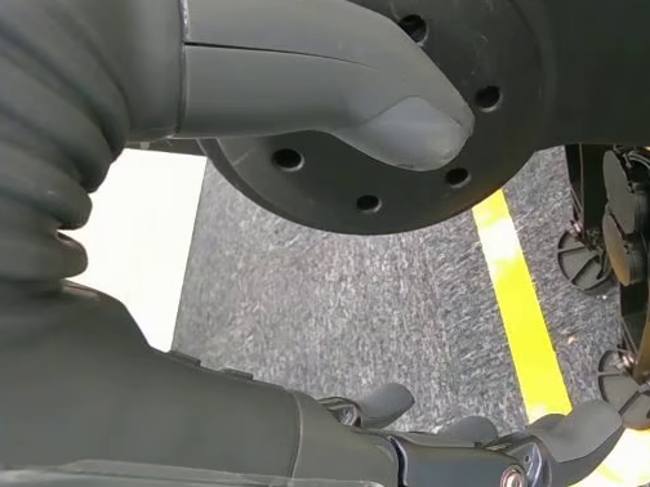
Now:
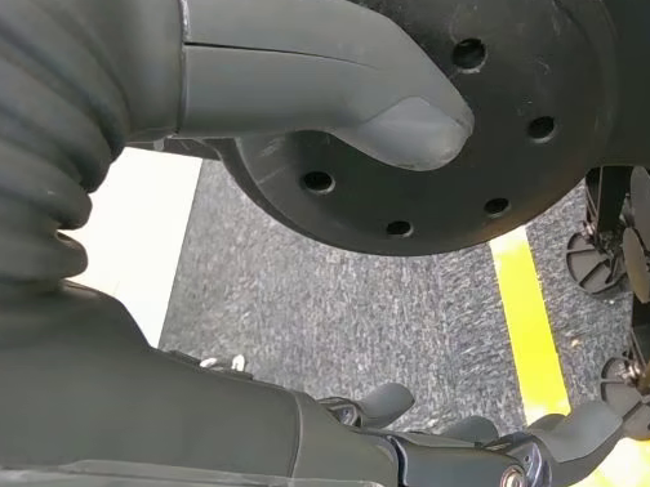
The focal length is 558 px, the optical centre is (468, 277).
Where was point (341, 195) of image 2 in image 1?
[307, 175]
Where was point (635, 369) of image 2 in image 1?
[628, 358]
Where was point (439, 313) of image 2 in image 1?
[437, 322]
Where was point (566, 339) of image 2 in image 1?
[563, 337]
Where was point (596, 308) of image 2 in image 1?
[590, 304]
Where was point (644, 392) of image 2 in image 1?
[639, 381]
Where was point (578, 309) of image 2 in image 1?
[572, 307]
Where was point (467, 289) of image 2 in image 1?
[464, 296]
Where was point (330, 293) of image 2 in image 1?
[331, 310]
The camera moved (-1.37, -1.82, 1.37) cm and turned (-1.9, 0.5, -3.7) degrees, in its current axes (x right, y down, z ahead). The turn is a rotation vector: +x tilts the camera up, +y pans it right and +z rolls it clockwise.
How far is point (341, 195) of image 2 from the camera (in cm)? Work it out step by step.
In image 1: (307, 175)
Lens distortion: small
Corrected for the turn = (307, 175) rotated by (1.9, -0.5, 3.7) degrees = (308, 145)
Disparity in y = 145 − 195 = -50 px
Pixels from centre = 145 − 277 = -132 px
Depth = (focal length × move down − pixels from centre × move ahead) / disparity = (558 × (-1.82) − (-132) × 1.37) / (-50) = (-1015.56 − (-180.84)) / (-50) = -834.72 / (-50) = 16.7 cm
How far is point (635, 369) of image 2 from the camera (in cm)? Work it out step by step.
In image 1: (628, 358)
Lens distortion: small
Corrected for the turn = (628, 358) rotated by (1.9, -0.5, 3.7) degrees = (617, 349)
Disparity in y = 349 − 369 = -20 px
Pixels from centre = 349 − 277 = 72 px
Depth = (focal length × move down − pixels from centre × move ahead) / disparity = (558 × (-1.82) − 72 × 1.37) / (-20) = (-1015.56 − 98.64) / (-20) = -1114.2 / (-20) = 55.7 cm
